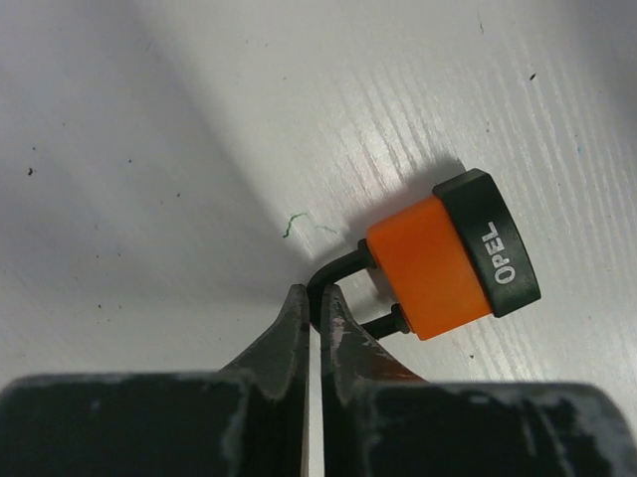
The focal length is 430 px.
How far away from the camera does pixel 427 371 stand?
0.543ft

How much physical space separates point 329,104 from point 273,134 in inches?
0.78

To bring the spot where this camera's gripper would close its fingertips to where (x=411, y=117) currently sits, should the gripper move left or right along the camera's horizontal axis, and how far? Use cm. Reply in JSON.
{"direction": "right", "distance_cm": 3.0}

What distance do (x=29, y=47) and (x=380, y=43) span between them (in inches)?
3.95

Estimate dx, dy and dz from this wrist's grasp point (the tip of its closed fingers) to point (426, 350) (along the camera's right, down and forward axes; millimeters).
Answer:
(41, 23, 13)

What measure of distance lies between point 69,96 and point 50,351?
0.085 m

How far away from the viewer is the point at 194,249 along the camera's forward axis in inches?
5.57

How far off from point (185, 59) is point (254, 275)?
0.070 metres

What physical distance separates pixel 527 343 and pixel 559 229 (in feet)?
0.154

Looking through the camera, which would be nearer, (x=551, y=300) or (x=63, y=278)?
(x=63, y=278)

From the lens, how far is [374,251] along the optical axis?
0.133m

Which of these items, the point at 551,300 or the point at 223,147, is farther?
the point at 551,300

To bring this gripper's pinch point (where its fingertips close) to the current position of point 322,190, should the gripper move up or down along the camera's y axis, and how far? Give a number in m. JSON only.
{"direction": "up", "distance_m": 0.035}

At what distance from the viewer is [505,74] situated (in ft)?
0.446

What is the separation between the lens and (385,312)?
6.13 inches

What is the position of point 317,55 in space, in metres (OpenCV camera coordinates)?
(0.000, -0.055, 0.129)

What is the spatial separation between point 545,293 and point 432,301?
5.9 centimetres

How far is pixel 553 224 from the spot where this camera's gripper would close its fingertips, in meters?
0.089

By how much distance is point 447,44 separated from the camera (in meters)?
0.132

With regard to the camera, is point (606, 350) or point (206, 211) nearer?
point (206, 211)

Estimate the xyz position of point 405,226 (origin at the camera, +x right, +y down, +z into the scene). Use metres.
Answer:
(0.027, -0.004, 0.132)

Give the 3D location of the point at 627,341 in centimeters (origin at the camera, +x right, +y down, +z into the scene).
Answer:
(12.6, 4.2, 17.2)

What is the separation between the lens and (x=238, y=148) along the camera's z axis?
13.4cm

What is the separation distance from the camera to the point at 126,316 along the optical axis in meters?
0.146

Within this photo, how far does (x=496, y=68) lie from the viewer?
0.443 ft
